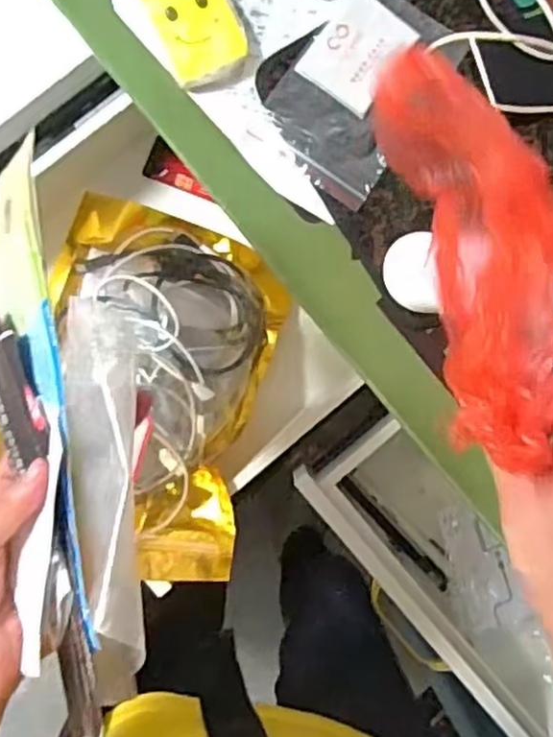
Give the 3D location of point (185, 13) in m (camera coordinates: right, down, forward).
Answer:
(-0.063, -0.250, 0.498)

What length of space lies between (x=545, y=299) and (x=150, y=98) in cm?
32.6

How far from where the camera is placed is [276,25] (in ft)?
1.696

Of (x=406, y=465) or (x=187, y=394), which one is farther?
(x=406, y=465)

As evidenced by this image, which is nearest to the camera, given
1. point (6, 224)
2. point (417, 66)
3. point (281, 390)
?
point (417, 66)

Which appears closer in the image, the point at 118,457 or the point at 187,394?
the point at 118,457

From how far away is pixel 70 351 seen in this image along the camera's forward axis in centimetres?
55.1

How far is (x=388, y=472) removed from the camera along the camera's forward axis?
63.6 cm

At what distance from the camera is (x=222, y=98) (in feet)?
1.696

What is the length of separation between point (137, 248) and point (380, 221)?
0.709ft

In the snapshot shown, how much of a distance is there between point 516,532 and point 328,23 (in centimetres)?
38.3

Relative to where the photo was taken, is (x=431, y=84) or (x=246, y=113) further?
(x=246, y=113)

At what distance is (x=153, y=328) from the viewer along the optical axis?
1.872ft

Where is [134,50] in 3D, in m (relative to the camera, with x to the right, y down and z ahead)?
(-0.101, -0.229, 0.515)

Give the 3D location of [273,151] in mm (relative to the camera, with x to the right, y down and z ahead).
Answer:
(-2, -161, 520)

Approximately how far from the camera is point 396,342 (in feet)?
1.727

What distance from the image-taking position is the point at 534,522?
34.0 centimetres

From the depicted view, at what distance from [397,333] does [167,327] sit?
0.183 m

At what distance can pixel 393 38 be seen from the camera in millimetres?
509

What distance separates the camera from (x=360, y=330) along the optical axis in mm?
529

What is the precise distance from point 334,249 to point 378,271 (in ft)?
0.119

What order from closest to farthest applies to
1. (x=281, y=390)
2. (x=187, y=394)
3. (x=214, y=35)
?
(x=214, y=35), (x=187, y=394), (x=281, y=390)

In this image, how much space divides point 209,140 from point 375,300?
0.552ft
